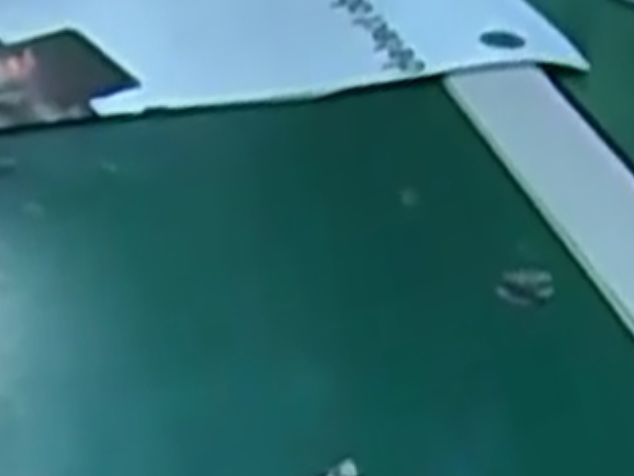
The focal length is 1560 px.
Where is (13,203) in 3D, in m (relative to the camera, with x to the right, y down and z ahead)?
(-0.107, -0.012, 0.553)

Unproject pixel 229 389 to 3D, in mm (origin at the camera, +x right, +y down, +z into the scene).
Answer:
(-25, 43, 446)

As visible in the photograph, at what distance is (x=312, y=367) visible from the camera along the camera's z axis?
45.0cm

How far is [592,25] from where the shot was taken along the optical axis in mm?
752

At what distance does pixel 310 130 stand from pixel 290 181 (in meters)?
0.051

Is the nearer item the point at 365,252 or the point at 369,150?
the point at 365,252

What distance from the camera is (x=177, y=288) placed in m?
0.482

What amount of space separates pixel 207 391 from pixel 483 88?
0.245 metres

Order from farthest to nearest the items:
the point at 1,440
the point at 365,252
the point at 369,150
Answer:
the point at 369,150 > the point at 365,252 > the point at 1,440

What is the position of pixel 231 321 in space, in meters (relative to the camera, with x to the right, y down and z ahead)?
(-0.026, 0.025, 0.470)

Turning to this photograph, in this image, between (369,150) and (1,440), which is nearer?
(1,440)

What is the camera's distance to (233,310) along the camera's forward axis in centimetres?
47.3

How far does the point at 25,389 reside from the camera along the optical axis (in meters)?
0.451

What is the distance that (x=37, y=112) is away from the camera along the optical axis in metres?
0.605

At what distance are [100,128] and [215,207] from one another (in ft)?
0.301

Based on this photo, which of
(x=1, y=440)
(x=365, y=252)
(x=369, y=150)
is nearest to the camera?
(x=1, y=440)

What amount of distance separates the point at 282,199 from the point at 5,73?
0.162 metres

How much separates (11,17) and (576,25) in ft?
0.922

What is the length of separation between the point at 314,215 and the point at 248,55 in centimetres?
26.6

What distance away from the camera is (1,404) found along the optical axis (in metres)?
0.446

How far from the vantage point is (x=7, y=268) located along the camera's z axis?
0.508 meters

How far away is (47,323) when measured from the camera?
0.476 m
